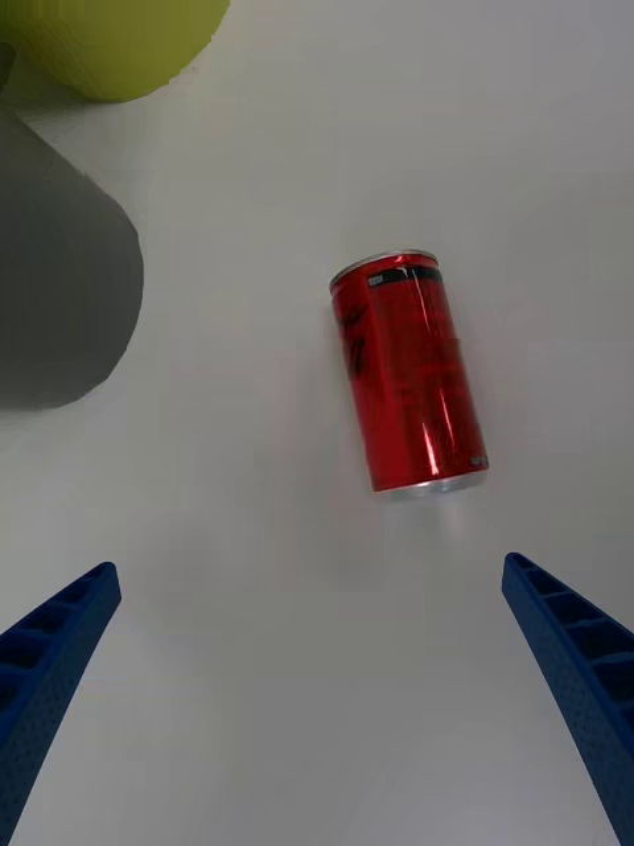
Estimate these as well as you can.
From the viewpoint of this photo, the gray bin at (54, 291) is 25.7 cm away.
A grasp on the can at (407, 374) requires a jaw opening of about 5.0 cm.
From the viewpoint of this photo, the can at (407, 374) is 21.8 cm away.
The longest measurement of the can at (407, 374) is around 10.3 cm.
